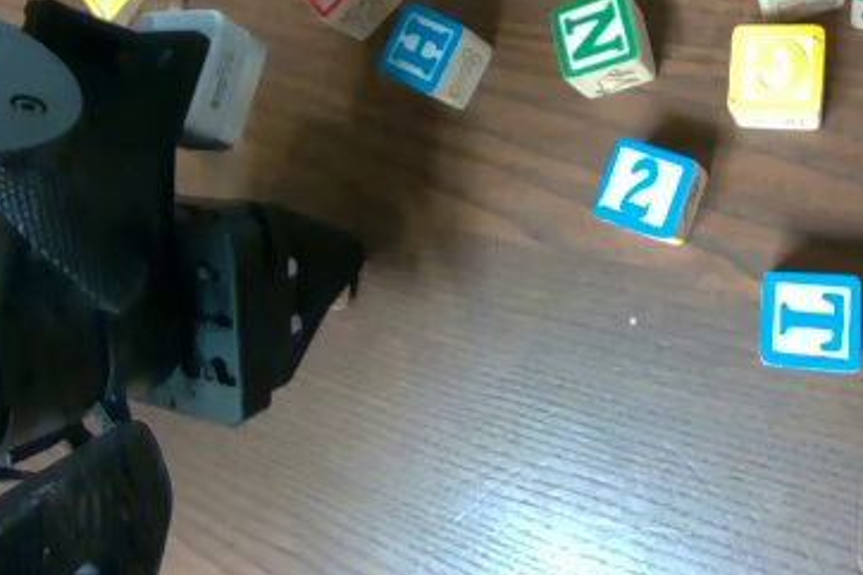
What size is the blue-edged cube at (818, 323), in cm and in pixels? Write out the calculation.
Real span ≈ 3.0 cm
Edge pixels: (761, 323), (861, 323)
Span in the image = 861 - 761 = 100 px
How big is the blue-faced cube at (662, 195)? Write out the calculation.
Real span ≈ 3.4 cm
Edge pixels: (604, 176), (697, 207)
Span in the image = √((697 - 604)² + (207 - 176)²) = 98 px
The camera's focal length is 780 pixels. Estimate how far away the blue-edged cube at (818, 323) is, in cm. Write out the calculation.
Depth = focal length × real span / span in the image = 780 × 3.0 / 100 = 23.4 cm
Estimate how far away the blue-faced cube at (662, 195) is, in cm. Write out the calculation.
Depth = focal length × real span / span in the image = 780 × 3.4 / 98 = 27.1 cm
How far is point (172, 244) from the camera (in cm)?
24.3
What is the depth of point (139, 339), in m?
0.228
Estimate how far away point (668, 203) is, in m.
0.267
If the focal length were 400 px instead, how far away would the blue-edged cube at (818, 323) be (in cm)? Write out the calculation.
Depth = focal length × real span / span in the image = 400 × 3.0 / 100 = 12.0 cm
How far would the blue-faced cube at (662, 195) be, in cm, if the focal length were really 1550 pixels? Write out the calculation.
Depth = focal length × real span / span in the image = 1550 × 3.4 / 98 = 53.8 cm
